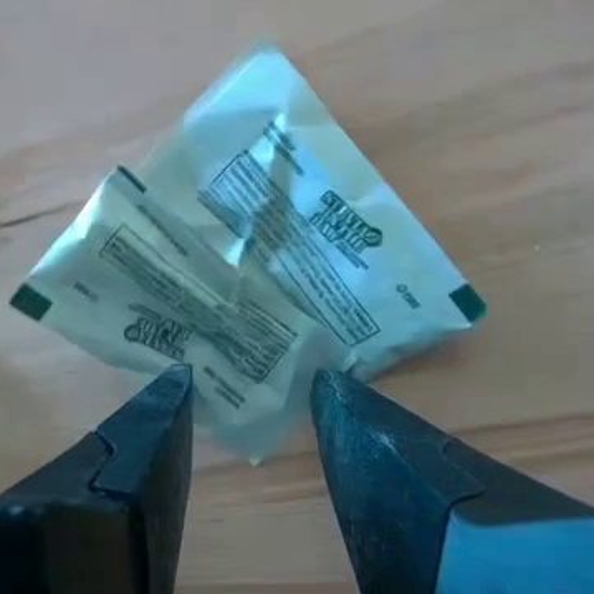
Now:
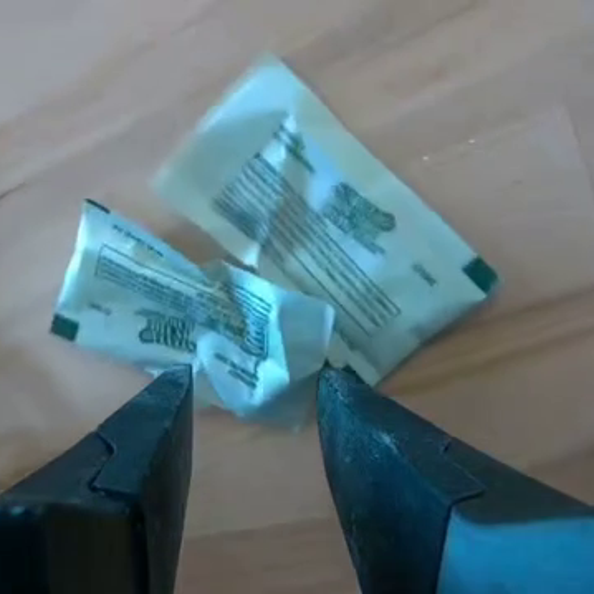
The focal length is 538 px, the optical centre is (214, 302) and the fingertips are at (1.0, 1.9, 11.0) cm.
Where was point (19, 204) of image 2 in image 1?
[45, 227]
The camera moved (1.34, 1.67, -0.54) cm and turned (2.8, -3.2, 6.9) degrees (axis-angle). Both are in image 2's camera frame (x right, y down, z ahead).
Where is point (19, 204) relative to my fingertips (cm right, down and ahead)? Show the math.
Match in image 1: (45, 227)
Lens distortion: small
With the camera's turn undone = (45, 227) rotated by (-2.8, 3.2, -6.9) degrees = (72, 273)
Disparity in y = 273 - 204 = 69 px
Pixels from centre = 273 - 302 = -29 px
Depth = (focal length × move down - pixels from centre × move ahead) / disparity = (538 × 1.67 - (-29) × (-0.54)) / 69 = (898.46 - 15.66) / 69 = 882.8 / 69 = 12.8 cm
Right of the camera = (x - centre x) × depth / focal length = (19 - 214) × 12.8 / 538 = -4.6 cm
Down from the camera = (y - centre y) × depth / focal length = (204 - 302) × 12.8 / 538 = -2.3 cm
From the fingertips = (right, down, depth) - fingertips = (-4.6, -2.3, 12.8) - (1.0, 1.9, 11.0) = (-5.6, -4.2, 1.8) cm
If I closed now, would that point be between the fingertips? no
